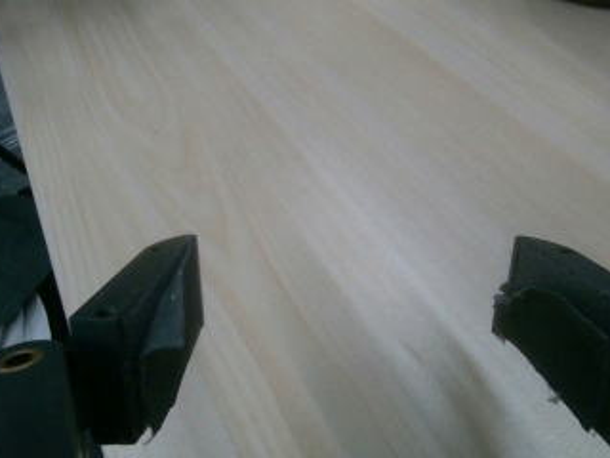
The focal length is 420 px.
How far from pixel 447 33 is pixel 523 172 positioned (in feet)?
0.300

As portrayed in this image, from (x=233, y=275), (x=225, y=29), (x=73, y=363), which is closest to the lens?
(x=73, y=363)

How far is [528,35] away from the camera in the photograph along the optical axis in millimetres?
193

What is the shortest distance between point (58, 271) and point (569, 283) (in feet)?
0.557

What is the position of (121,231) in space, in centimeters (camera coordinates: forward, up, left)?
(16.9, -0.1, 7.4)

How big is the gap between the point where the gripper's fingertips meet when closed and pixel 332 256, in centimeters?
3.6

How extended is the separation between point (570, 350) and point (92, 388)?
0.265 feet

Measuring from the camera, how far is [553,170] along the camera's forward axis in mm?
152

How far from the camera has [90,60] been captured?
0.780 ft

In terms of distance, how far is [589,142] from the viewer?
15.6 cm

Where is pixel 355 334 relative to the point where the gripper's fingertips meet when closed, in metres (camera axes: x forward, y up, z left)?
(0.019, -0.027, -0.005)

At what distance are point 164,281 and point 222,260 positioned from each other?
0.077 meters

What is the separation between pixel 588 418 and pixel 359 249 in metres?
0.088

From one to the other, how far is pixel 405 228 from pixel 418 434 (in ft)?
0.222

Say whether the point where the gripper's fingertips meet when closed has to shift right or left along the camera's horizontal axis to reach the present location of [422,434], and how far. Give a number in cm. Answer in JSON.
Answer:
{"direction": "right", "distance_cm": 2.1}

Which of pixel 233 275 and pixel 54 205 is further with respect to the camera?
pixel 54 205

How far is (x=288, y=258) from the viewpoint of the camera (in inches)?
5.92

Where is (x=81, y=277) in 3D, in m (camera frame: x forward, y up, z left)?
(0.160, -0.019, 0.086)

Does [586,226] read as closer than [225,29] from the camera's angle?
Yes

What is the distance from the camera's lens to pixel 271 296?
144 mm

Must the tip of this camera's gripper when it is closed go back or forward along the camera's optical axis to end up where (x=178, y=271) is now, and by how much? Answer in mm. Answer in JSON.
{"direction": "back", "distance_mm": 30}

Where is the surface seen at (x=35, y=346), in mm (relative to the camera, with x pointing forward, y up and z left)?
(64, -18, 41)

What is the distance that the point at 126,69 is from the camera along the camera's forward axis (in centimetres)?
22.8

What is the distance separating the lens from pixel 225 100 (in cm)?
20.2

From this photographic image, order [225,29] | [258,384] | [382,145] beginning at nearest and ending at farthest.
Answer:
[258,384] < [382,145] < [225,29]

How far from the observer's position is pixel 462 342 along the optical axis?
125mm

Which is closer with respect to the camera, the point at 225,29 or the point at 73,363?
the point at 73,363
